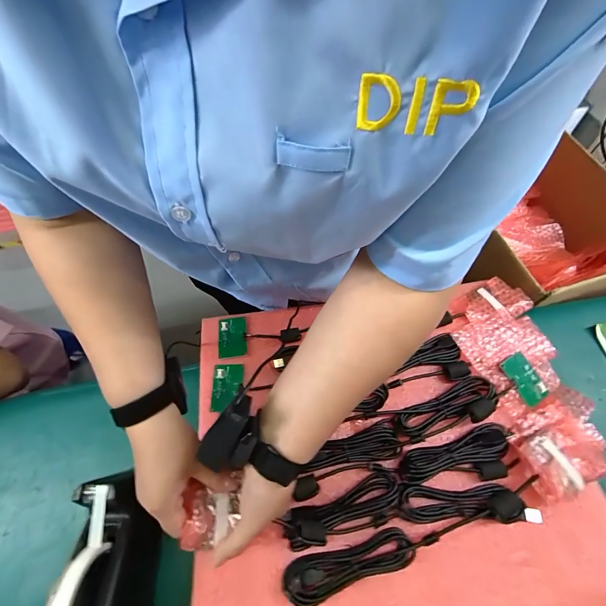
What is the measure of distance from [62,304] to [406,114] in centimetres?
32.8

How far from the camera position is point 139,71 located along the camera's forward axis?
154 mm

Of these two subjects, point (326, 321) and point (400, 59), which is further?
point (326, 321)

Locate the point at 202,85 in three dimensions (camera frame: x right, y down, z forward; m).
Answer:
(-0.047, -0.103, 0.151)

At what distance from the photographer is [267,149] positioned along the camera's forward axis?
0.513 ft

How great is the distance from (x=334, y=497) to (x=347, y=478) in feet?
0.093

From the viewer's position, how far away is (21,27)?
5.23 inches

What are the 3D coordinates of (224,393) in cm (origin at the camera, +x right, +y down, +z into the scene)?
(-11.4, 13.2, 46.3)

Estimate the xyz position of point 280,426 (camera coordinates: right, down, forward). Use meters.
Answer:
(-0.021, 0.113, 0.294)

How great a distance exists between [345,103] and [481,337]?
43.5 cm

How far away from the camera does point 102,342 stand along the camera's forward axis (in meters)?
0.308

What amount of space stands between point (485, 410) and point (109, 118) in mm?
480

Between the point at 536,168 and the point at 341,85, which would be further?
the point at 536,168

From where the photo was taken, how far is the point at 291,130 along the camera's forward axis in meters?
0.150

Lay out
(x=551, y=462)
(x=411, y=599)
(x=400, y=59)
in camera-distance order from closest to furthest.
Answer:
(x=400, y=59), (x=411, y=599), (x=551, y=462)

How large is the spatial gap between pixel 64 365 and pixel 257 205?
33.63 inches

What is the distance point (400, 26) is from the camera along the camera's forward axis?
12.1cm

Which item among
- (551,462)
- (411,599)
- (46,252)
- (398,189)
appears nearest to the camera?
(398,189)

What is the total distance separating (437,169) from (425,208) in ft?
0.169

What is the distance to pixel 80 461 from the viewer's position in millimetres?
464

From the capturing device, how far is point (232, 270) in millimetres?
311

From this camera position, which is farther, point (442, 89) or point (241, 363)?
point (241, 363)

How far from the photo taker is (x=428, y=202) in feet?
0.677
